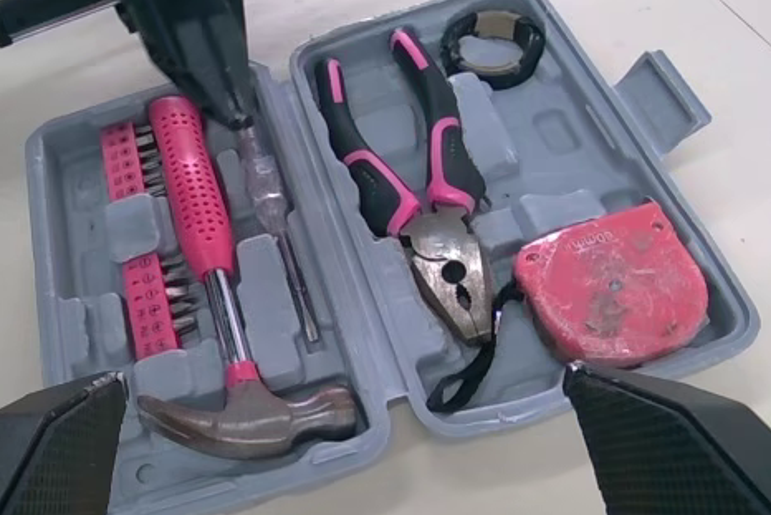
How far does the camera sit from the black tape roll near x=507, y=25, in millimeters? The depth is 299 mm.
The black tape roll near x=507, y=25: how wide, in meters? Around 0.04 m across.
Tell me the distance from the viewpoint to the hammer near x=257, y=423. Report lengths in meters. Looks like 0.23 m.
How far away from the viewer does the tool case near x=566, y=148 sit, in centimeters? Looks like 27 cm.
